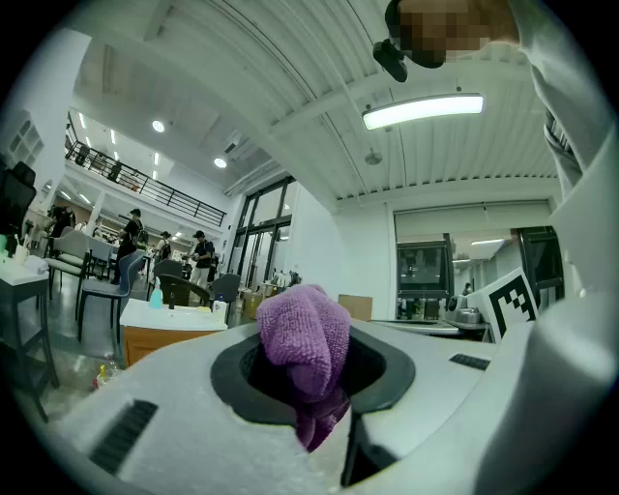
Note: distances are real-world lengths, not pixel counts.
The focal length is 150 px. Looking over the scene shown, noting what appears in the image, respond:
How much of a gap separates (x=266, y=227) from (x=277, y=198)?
1.139 m

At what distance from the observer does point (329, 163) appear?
208.4 cm

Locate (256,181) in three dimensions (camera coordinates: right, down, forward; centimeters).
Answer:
(-206.8, -250.9, 534.7)

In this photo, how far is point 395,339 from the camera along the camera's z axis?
0.061m

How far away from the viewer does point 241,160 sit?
4.821 metres

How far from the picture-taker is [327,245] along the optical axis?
119.05 inches

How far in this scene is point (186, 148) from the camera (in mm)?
3785

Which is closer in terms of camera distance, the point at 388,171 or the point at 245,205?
the point at 388,171

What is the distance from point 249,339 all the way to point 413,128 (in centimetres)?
225.7

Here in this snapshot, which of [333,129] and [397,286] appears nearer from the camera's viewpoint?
[333,129]

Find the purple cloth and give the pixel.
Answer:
(305, 346)

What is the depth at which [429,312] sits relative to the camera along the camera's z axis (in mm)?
1836

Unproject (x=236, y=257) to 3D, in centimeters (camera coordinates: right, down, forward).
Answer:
(-276.1, 50.7, 521.7)

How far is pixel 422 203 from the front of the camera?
221.0cm

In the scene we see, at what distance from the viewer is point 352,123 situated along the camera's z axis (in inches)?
54.24

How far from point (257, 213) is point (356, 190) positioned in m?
4.044

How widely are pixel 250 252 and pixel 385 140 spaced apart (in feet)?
15.906

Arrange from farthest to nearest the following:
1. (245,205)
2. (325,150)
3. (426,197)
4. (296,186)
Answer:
(245,205)
(296,186)
(426,197)
(325,150)
